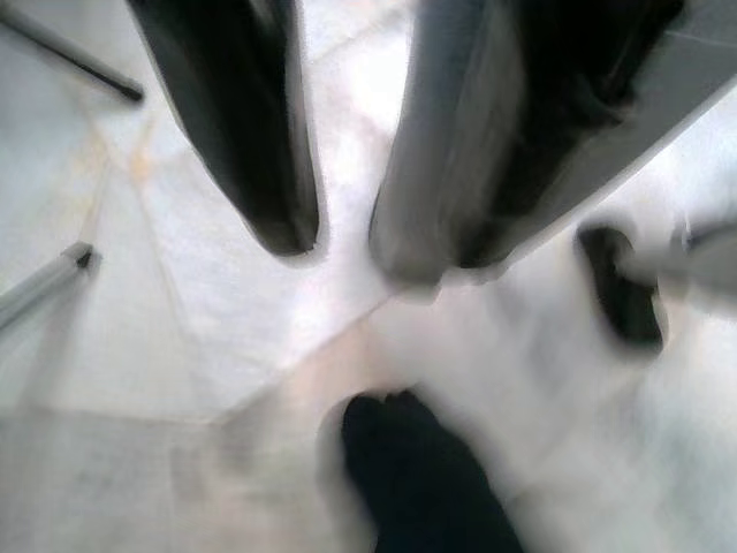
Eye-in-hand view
In this image, the depth of pixel x=88, y=204 is roughly 588 millimetres.
Along the camera's viewing axis, pixel x=204, y=389 is 578 millimetres out.
The direct distance between pixel x=88, y=204 and pixel x=635, y=209 works out to 718 millimetres.
